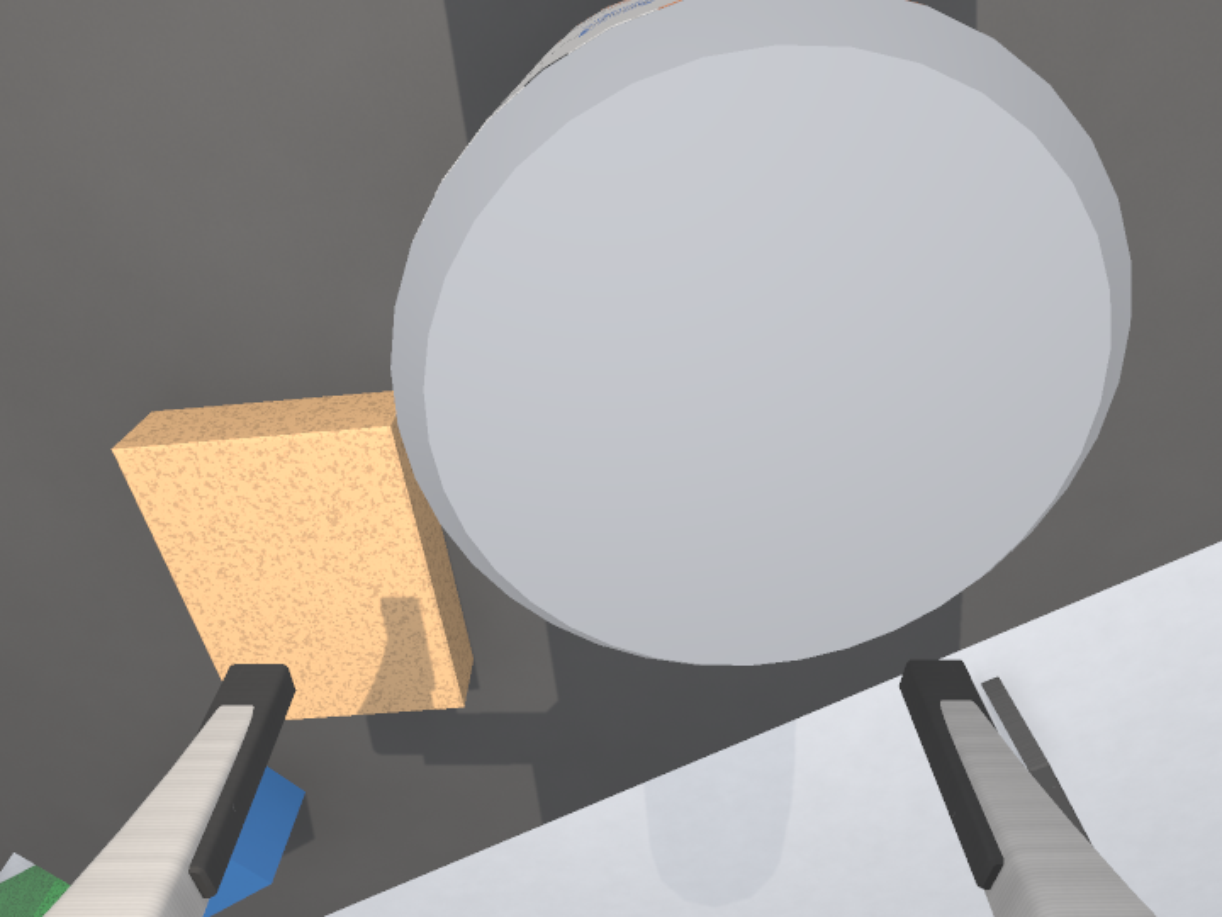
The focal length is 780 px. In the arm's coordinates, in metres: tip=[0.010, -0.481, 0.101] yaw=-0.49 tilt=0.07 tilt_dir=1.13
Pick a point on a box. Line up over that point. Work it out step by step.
Box: pixel (306, 549)
Where the gripper would land: (599, 419)
Offset right in the picture ≈ -0.074 m
Offset up in the picture ≈ -0.026 m
Picture right, in the arm's axes = (cos(yaw), sin(yaw)) = (cos(-0.49), sin(-0.49)) = (0.882, -0.471)
Picture up, in the arm's axes = (-sin(yaw), cos(yaw)) = (0.471, 0.882)
Move = offset right × picture right + offset up × picture up = -0.074 × (0.882, -0.471) + (-0.026) × (0.471, 0.882) = (-0.078, 0.012) m
Target = tip + move = (0.010, -0.481) + (-0.078, 0.012) = (-0.068, -0.469) m
Distance to move = √((-0.078)² + 0.012²) = 0.079 m
Lined up before the move (within 0.02 m)? 0.079 ≥ 0.02, so no
